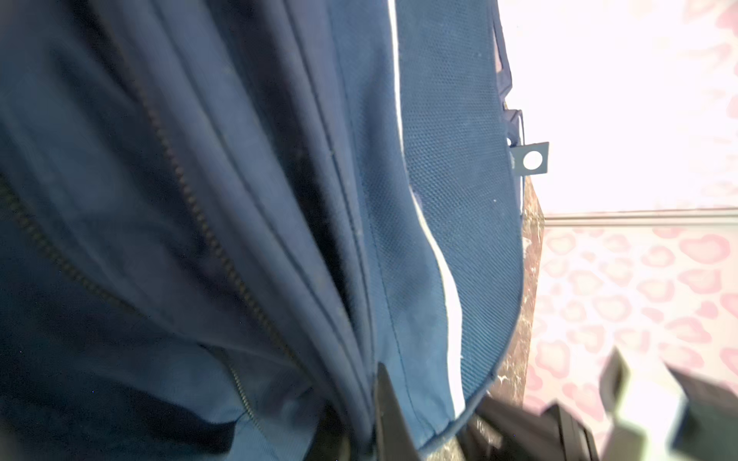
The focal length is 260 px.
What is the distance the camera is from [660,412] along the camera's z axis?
12.8 cm

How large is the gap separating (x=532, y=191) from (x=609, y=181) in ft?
0.548

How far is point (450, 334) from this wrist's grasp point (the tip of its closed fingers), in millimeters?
53

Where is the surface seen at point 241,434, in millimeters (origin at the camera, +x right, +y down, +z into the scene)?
(-54, 87, 118)

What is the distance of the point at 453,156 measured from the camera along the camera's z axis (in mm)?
129

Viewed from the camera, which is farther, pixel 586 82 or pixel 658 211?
pixel 658 211

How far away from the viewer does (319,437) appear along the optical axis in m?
0.061

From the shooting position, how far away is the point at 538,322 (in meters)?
0.741

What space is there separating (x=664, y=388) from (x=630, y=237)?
32.21 inches

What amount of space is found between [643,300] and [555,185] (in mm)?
329

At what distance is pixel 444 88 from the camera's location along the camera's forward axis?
0.414ft

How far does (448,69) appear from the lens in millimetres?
129

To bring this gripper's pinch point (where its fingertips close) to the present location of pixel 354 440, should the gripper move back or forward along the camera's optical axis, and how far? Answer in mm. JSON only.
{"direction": "back", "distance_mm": 30}

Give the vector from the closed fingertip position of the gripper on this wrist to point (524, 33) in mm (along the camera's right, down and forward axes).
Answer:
(287, -370, 352)

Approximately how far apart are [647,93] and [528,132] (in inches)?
7.26

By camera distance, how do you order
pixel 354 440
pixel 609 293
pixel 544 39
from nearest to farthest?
pixel 354 440
pixel 544 39
pixel 609 293

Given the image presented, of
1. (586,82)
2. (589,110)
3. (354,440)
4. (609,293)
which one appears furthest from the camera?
(609,293)

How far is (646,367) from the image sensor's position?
0.452 feet

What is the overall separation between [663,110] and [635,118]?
34 mm

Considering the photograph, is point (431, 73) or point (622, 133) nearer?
point (431, 73)

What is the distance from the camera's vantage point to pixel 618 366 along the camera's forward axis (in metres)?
0.153

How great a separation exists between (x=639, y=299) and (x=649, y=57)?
0.526 meters

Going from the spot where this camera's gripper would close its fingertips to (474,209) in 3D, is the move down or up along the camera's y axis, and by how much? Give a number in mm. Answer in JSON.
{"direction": "up", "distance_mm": 62}

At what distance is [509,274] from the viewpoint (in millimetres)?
154

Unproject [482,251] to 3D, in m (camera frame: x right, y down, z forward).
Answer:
(0.067, 0.011, 0.141)

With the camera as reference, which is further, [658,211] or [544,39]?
[658,211]

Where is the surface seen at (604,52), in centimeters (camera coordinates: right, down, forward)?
(40.9, -27.8, 42.9)
